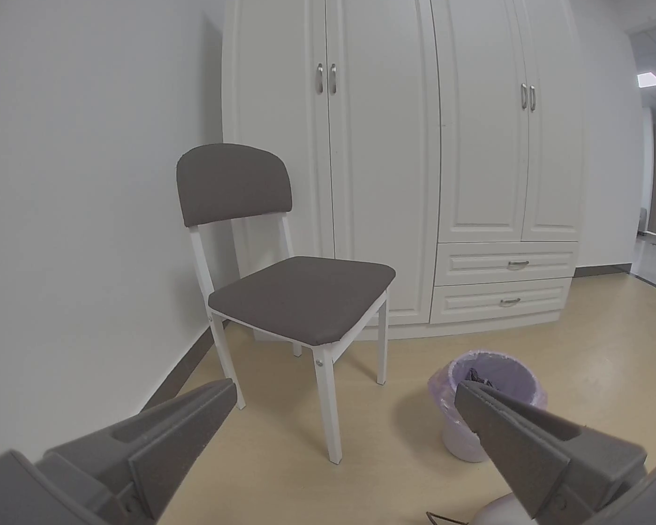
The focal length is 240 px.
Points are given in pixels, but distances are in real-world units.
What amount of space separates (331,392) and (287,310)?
187 mm

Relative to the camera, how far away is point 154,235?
74.9cm

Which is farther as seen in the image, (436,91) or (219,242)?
(219,242)

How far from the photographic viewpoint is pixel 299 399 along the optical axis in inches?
29.91

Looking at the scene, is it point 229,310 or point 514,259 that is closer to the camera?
point 229,310

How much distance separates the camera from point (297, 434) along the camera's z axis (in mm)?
626

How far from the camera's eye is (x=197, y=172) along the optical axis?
0.526 metres

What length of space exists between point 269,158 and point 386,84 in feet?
1.587

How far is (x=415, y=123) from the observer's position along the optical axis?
753 mm

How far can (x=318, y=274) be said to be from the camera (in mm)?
650

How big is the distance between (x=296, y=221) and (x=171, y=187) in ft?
1.656

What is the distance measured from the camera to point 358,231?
0.892m

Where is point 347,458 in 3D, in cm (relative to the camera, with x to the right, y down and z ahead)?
(4.5, 52.3, 54.0)

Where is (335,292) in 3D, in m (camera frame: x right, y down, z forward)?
(0.016, 0.066, 0.537)

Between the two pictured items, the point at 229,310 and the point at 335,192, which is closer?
the point at 229,310

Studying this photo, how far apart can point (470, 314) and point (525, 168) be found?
669 mm

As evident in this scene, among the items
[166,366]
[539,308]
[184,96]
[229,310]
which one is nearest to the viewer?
[229,310]

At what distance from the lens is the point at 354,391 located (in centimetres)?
77.7

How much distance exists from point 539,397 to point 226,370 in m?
0.829

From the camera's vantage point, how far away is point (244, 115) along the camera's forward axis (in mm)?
783

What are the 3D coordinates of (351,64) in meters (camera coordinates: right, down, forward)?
(0.073, -0.690, 0.704)

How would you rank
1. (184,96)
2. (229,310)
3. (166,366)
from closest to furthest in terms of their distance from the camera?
(229,310)
(166,366)
(184,96)

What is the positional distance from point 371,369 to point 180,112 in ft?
4.205
